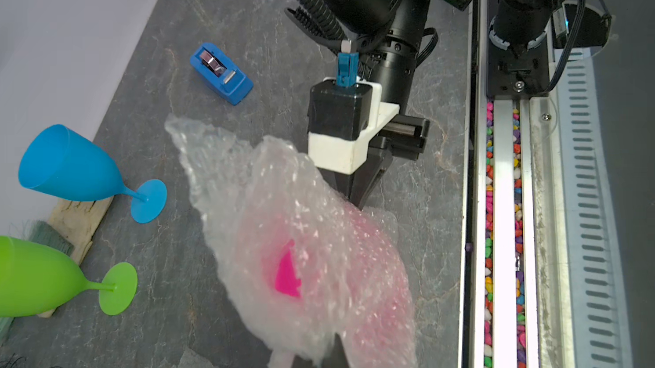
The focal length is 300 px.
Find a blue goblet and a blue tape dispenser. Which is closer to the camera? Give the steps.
Blue goblet: at (68, 168), depth ≈ 36.4 cm
Blue tape dispenser: at (214, 65), depth ≈ 51.4 cm
Compare the depths: 36.4 < 51.4
Closer to the camera: blue goblet
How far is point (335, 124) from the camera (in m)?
0.168
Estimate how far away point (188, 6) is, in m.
0.681
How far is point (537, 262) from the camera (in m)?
0.318
